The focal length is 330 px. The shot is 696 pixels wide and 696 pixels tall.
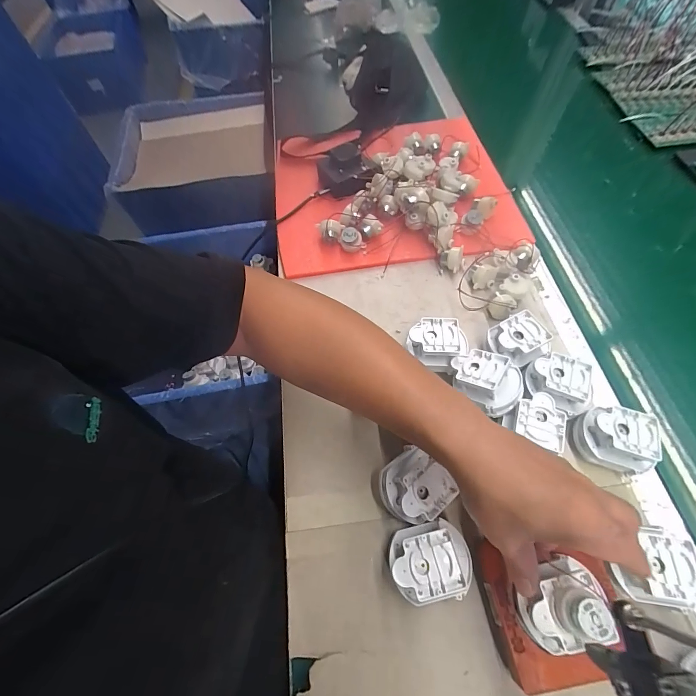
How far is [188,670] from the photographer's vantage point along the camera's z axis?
0.679 ft

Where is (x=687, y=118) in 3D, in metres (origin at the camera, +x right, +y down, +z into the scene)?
(0.615, -0.416, 0.601)

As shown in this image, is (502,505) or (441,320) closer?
(502,505)

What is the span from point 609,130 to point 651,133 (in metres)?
0.12

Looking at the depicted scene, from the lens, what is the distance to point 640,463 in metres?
0.32

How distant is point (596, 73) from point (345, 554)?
1086 mm

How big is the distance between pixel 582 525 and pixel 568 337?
0.957 feet

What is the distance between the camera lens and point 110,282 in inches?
8.36

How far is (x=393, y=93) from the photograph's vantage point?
0.71 m

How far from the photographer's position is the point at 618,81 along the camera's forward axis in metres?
0.70

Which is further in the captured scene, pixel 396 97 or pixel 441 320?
pixel 396 97

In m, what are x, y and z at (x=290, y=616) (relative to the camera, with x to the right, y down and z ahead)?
(-0.052, 0.240, 0.296)

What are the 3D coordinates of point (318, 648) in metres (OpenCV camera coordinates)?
(-0.026, 0.259, 0.286)

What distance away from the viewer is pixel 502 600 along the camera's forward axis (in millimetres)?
279

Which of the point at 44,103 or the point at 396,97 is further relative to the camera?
the point at 44,103

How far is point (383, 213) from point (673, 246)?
590 mm

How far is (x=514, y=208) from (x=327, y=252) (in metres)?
0.30

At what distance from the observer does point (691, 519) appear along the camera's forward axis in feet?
1.07

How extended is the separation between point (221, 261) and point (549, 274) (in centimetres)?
43.7

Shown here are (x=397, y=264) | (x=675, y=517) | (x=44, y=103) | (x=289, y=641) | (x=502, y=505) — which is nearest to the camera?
(x=502, y=505)

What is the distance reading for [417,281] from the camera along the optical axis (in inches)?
18.34

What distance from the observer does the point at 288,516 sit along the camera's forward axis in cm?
33.5

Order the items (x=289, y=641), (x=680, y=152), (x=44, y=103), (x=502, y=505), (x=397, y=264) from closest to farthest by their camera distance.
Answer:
(x=502, y=505), (x=289, y=641), (x=397, y=264), (x=680, y=152), (x=44, y=103)
